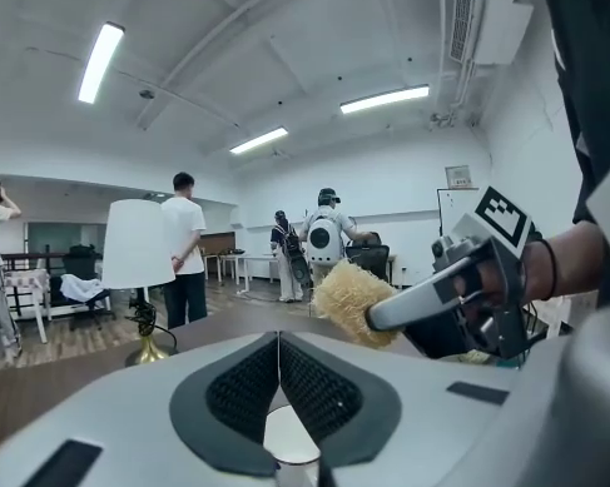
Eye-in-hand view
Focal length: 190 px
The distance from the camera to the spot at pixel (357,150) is 376 cm.
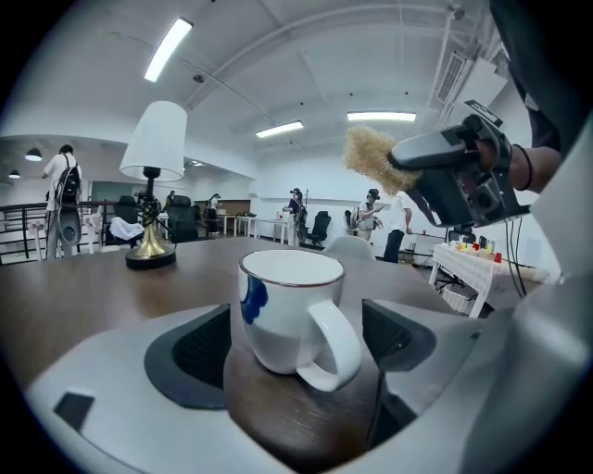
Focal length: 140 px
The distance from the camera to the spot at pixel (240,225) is 523 cm.
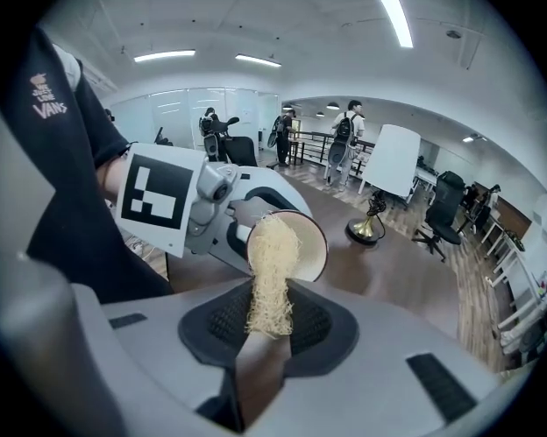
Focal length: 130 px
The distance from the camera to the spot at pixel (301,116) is 416 cm.
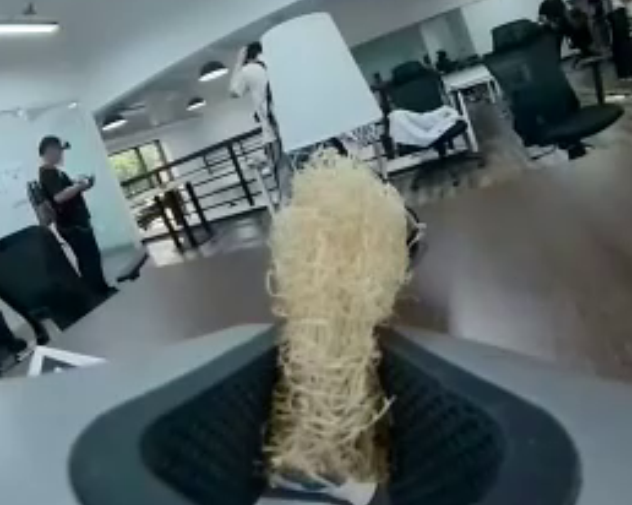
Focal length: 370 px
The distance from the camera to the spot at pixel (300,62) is 46 cm.
